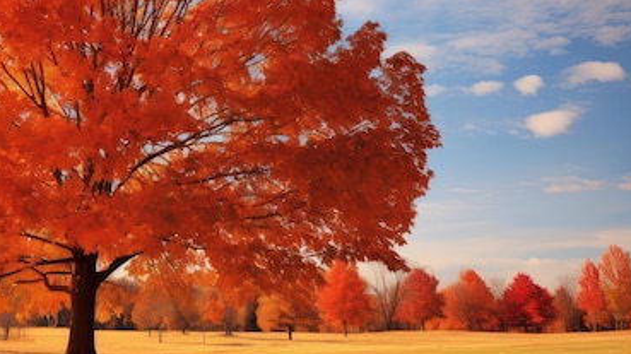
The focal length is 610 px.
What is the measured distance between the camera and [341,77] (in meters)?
13.0

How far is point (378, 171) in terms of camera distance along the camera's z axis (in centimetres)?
1260

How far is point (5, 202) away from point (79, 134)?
1.86 m

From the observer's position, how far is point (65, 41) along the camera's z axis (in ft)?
39.0

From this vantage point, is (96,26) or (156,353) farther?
(156,353)

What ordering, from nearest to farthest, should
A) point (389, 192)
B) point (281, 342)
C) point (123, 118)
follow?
point (123, 118)
point (389, 192)
point (281, 342)

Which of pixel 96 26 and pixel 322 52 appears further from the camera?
pixel 322 52

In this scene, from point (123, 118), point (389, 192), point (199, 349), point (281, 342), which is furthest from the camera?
point (281, 342)

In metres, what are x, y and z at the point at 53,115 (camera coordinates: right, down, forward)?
(-5.96, -1.40, 13.26)

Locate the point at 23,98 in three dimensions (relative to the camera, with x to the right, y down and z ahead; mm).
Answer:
(-6873, -1844, 13555)

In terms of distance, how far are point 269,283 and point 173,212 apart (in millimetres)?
2852

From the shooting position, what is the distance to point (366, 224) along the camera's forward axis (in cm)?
1376

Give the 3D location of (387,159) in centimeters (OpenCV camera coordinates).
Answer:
(143, -36, 1279)

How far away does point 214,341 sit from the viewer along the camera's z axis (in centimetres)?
6421

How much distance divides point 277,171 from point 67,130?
4241 millimetres

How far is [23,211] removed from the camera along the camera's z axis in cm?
1093

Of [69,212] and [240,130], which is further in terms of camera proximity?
[240,130]

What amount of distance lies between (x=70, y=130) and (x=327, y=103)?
517 centimetres

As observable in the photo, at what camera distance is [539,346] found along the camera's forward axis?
111 ft

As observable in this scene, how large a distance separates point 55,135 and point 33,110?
2.09 m

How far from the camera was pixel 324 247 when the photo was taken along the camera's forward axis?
14814mm

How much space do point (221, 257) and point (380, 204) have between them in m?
3.69

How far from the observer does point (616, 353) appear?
25777mm
